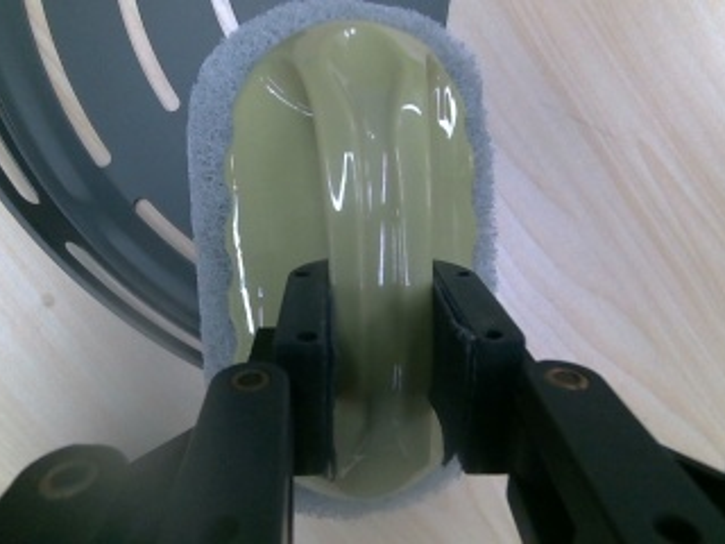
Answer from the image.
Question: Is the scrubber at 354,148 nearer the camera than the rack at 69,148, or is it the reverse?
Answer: scrubber

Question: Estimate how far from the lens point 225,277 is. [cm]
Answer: 13.1

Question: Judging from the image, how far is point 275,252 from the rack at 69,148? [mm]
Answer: 158

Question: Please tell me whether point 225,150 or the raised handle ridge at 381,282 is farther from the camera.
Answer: point 225,150

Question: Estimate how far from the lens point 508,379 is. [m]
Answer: 0.079

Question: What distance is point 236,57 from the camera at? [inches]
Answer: 4.7

